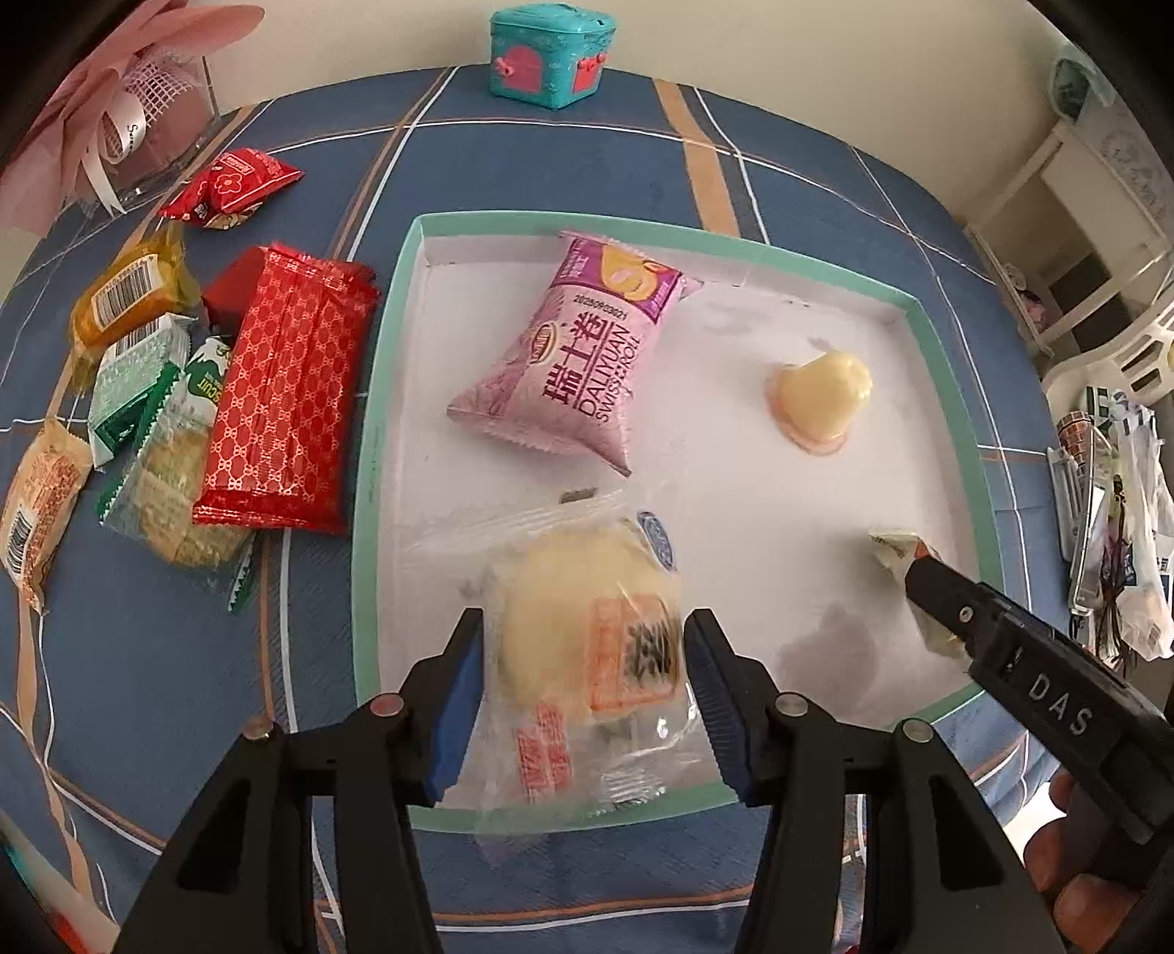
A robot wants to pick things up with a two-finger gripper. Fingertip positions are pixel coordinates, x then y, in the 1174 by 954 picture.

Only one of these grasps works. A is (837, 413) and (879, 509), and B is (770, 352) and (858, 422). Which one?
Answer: B

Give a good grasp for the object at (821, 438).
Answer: [[773, 353], [850, 457]]

